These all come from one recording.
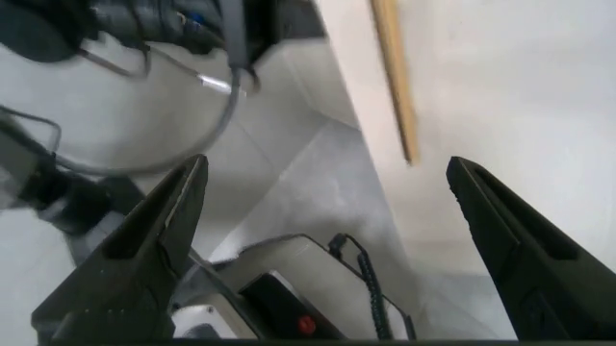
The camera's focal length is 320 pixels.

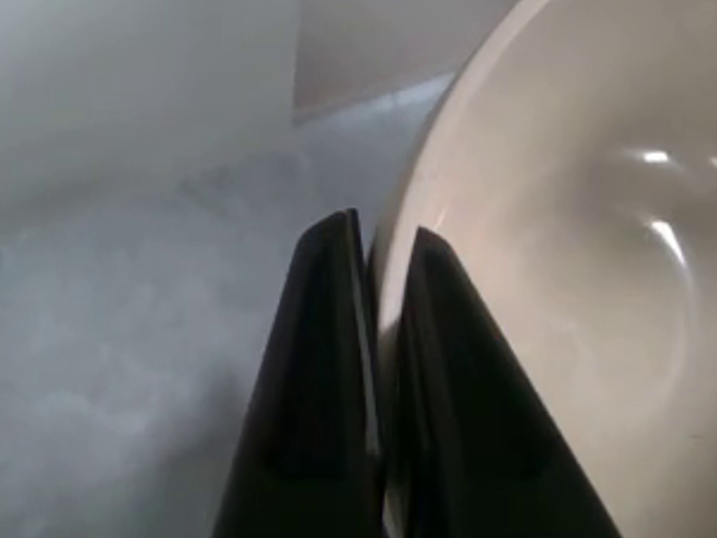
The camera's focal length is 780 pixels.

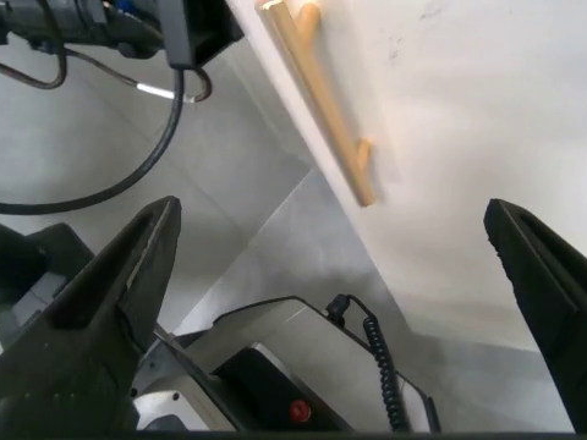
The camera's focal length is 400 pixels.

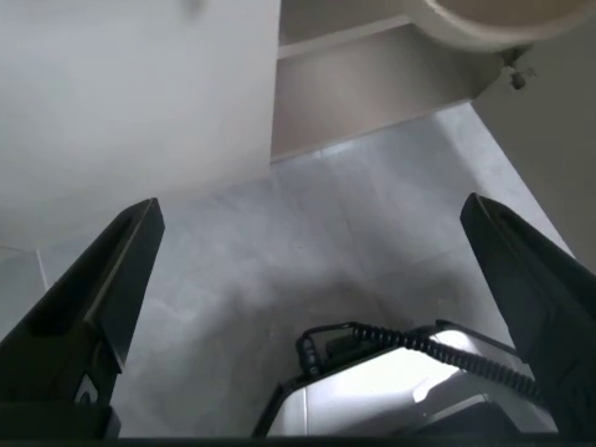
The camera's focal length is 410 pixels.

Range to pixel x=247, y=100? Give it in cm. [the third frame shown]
84.8 cm
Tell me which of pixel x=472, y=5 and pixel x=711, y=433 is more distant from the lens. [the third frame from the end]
pixel x=472, y=5
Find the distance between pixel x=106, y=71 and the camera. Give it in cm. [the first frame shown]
62.1 cm
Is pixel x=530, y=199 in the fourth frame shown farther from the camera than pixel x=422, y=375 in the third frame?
yes
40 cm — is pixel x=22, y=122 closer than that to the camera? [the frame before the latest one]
no
